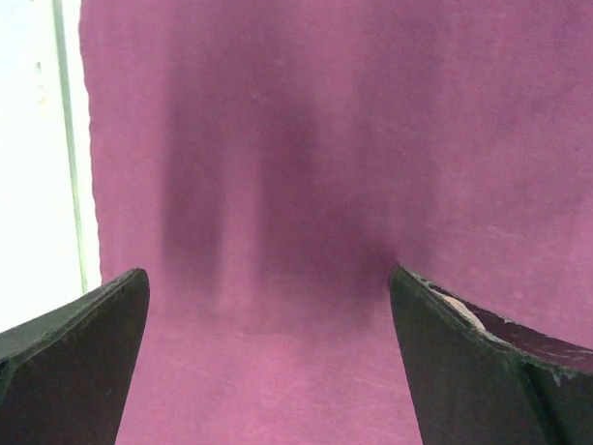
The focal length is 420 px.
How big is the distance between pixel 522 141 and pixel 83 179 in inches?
6.54

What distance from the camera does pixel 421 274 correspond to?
15.0cm

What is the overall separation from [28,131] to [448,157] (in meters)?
0.18

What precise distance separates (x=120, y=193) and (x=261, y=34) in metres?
0.08

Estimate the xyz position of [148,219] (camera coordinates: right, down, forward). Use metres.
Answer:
(-0.060, -0.001, 0.167)

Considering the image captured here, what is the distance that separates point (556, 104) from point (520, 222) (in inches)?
1.45

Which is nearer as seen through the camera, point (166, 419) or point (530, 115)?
point (530, 115)

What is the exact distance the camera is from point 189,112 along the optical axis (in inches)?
5.93

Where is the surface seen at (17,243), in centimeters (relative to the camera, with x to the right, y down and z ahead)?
(-14.0, 1.0, 20.1)

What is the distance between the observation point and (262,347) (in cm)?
17.3

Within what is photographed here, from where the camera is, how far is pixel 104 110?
0.16 metres

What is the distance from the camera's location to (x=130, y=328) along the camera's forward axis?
125 millimetres

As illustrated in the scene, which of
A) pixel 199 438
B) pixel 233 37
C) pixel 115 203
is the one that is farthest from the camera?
pixel 199 438

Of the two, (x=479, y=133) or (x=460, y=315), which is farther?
(x=479, y=133)

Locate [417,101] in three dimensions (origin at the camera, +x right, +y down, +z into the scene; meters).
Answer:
(0.038, -0.039, 0.135)

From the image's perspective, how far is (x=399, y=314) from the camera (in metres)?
0.14

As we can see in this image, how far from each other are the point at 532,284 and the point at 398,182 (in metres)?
0.06

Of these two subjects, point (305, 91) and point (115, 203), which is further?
point (115, 203)

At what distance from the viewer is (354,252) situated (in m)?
0.15

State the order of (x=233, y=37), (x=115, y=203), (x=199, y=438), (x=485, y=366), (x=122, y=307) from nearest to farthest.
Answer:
(x=485, y=366) → (x=122, y=307) → (x=233, y=37) → (x=115, y=203) → (x=199, y=438)

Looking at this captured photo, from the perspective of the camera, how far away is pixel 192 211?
16.2cm

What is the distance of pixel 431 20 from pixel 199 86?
7.9 cm

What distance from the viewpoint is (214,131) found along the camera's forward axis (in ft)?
0.49
